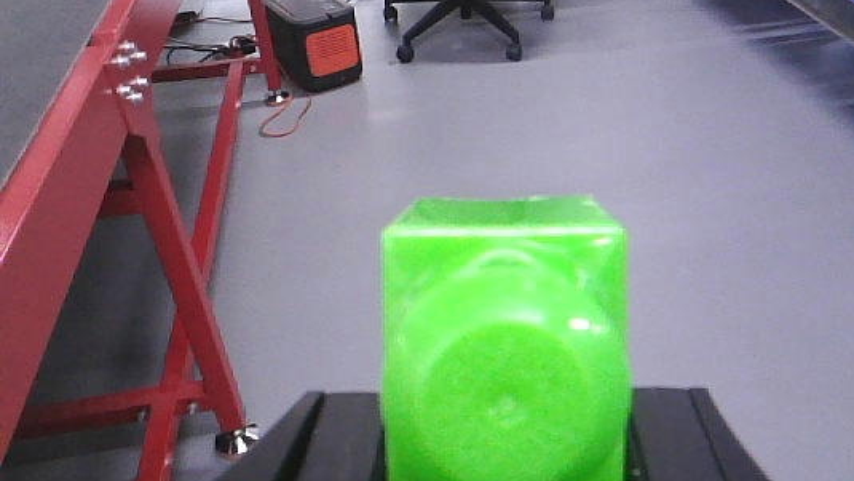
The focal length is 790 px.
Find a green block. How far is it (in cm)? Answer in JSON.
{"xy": [503, 333], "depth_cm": 9.0}
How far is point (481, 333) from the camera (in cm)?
9.0
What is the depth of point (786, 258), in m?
1.800
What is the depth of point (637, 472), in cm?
9.5
